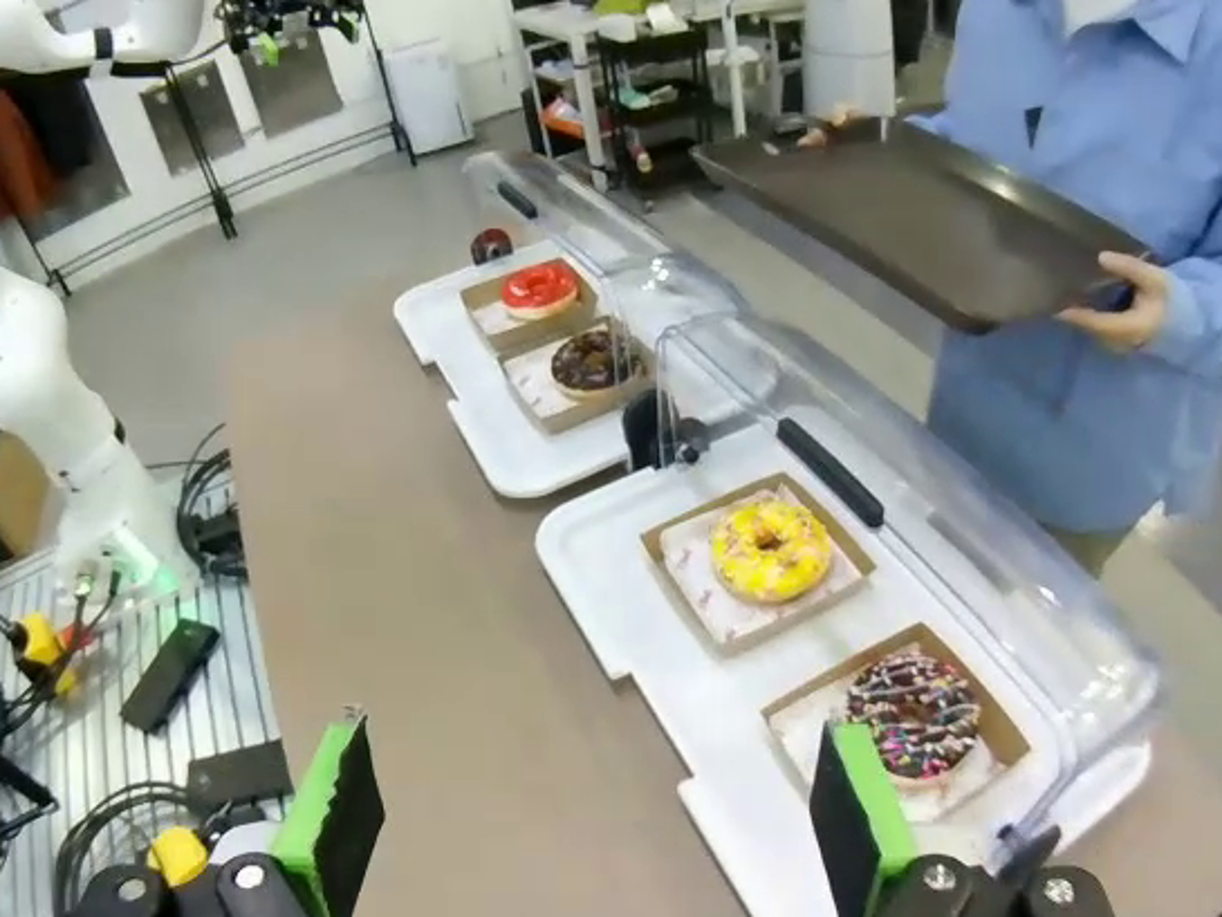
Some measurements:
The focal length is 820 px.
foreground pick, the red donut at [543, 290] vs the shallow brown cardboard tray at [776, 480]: The shallow brown cardboard tray
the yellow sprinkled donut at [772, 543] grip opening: 3.6 inches
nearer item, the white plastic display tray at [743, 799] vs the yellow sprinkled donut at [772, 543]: The white plastic display tray
